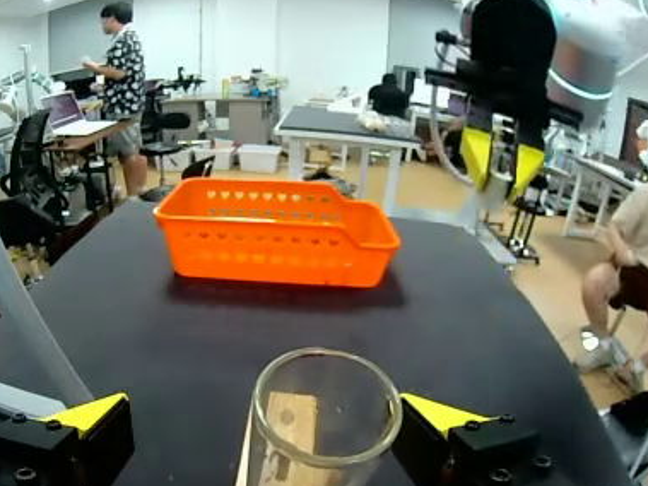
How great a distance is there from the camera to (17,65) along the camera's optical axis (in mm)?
3585

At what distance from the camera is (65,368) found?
18.6cm

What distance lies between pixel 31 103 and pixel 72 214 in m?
0.99

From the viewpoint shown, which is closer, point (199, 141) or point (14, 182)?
point (14, 182)

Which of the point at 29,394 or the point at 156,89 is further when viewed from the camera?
the point at 156,89

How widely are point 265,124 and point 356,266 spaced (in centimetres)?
354.8

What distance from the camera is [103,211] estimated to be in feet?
7.65

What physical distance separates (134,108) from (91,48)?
373.2cm

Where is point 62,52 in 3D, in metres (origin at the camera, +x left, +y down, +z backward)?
(4.075, -3.298, -4.198)

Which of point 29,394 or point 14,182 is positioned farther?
point 14,182

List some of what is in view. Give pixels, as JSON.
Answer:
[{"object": "test tube", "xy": [318, 430]}]

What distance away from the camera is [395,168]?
6.053ft

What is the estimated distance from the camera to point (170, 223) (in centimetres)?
38.5

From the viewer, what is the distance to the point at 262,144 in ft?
12.14

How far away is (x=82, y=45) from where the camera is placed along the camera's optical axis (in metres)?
4.22

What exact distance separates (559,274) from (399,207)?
1.40m

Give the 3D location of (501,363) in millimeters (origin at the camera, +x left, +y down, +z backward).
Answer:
(-203, 127, -354)

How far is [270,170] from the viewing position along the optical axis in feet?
11.75
